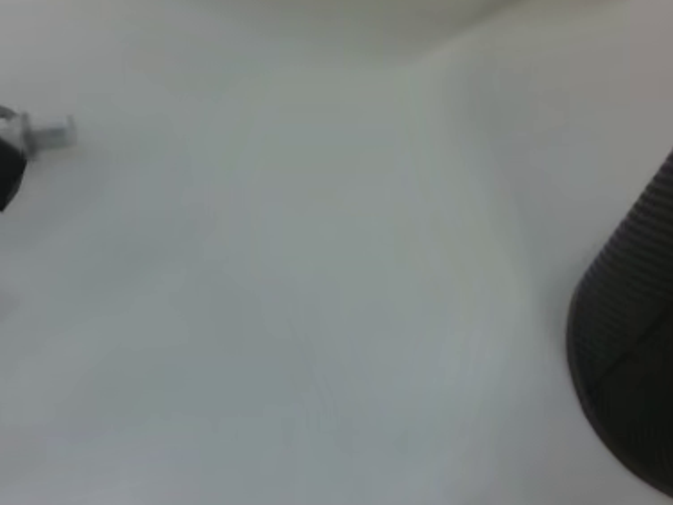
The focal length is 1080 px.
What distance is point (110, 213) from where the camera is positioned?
0.939ft

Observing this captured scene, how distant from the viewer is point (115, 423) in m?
0.264

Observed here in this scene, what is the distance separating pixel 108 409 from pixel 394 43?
0.427 feet

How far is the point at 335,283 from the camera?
0.281 m

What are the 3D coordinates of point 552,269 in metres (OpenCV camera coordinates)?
(0.056, 0.004, 0.285)

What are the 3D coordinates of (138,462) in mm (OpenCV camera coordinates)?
(-48, 51, 260)

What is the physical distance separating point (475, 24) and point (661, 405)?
0.132 m

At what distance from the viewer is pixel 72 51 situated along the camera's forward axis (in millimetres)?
306

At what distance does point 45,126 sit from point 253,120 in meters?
0.056

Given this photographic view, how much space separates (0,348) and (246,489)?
72mm

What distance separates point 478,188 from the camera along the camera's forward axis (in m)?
0.293

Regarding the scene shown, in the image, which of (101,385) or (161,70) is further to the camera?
(161,70)

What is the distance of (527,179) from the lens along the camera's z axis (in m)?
0.295

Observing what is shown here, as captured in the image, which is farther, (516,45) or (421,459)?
(516,45)

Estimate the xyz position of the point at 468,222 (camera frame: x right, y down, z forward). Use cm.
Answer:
(3.5, -0.8, 28.9)

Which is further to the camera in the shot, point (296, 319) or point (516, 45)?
point (516, 45)

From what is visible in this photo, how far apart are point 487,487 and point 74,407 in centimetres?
10.3

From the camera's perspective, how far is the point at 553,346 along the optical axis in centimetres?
27.7

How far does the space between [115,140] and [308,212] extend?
2.24 inches

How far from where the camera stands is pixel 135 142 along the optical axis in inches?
11.61

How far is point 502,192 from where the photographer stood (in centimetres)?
29.3
